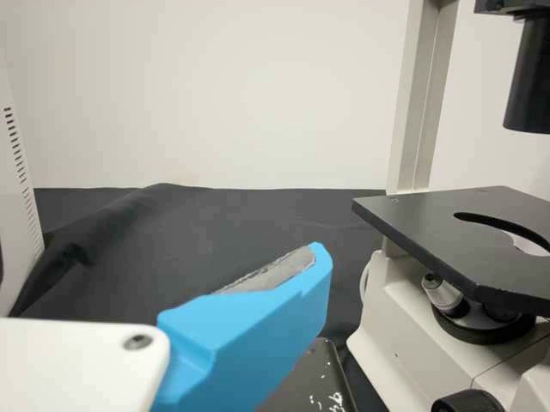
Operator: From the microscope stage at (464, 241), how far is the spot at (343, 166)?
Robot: 0.673 m
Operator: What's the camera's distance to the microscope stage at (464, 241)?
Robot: 0.273 m
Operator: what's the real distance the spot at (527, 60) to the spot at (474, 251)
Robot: 0.130 m
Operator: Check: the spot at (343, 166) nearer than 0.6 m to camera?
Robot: no
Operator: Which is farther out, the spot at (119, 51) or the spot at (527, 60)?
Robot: the spot at (119, 51)
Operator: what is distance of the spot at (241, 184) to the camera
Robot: 0.962 m
